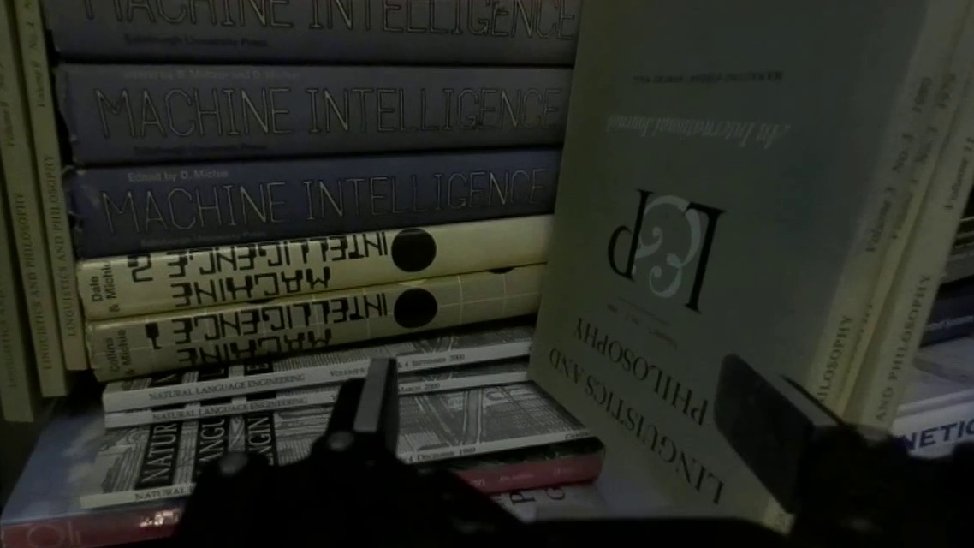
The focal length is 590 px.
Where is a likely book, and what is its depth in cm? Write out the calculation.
Position in the image: (150, 283)
Edge pixels: (80, 291), (548, 241)
Span in the image = √((548 - 80)² + (291 - 241)²) = 471 px
True span ≈ 22.7 cm
Depth = focal length · true span / span in the image = 590 · 22.7 / 471 = 28.4 cm
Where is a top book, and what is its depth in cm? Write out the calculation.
Position in the image: (162, 31)
Edge pixels: (51, 32), (576, 32)
Span in the image = 576 - 51 = 525 px
True span ≈ 22.2 cm
Depth = focal length · true span / span in the image = 590 · 22.2 / 525 = 24.9 cm
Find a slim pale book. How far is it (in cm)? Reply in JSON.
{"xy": [732, 146], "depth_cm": 19.6}
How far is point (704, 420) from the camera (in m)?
0.214
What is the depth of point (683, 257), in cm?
22.1
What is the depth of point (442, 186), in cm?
29.1
